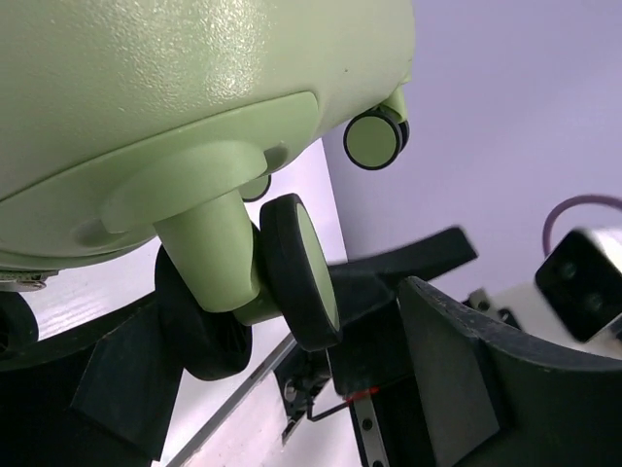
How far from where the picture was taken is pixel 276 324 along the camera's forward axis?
1.671ft

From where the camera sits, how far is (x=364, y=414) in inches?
8.01

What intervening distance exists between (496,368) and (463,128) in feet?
2.25

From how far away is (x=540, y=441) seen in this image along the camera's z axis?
0.06 metres

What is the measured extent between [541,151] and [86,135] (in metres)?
0.72

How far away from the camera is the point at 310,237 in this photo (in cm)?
12.3

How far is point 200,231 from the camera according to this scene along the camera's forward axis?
0.09 m

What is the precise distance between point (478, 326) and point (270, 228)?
0.200 ft

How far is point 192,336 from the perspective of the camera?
109 millimetres

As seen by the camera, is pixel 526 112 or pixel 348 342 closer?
pixel 348 342

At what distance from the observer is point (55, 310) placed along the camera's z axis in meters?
0.26

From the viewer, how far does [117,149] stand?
68 mm

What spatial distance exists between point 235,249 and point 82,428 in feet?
0.16

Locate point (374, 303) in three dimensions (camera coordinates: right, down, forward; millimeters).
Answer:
(35, 36, 216)

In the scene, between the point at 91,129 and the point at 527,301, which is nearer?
the point at 91,129

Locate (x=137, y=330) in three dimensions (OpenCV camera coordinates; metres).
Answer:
(-0.047, 0.024, 0.100)

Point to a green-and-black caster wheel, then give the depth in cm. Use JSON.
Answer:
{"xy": [296, 268], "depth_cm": 10.7}

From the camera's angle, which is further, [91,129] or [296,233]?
[296,233]
